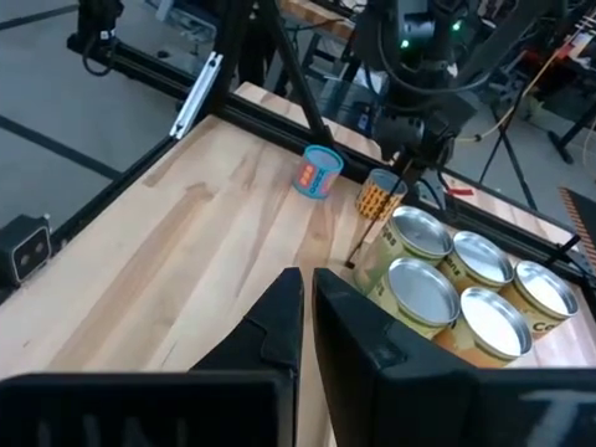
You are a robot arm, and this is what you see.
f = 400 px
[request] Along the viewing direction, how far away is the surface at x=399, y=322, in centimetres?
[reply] 7.5
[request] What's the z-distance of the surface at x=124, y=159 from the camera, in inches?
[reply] 73.5
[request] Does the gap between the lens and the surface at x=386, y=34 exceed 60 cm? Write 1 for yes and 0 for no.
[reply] 0
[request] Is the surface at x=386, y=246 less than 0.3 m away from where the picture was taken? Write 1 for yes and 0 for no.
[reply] 0
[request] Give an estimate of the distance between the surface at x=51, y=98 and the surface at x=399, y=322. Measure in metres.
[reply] 2.404
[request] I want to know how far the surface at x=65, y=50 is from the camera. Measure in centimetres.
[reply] 238.3
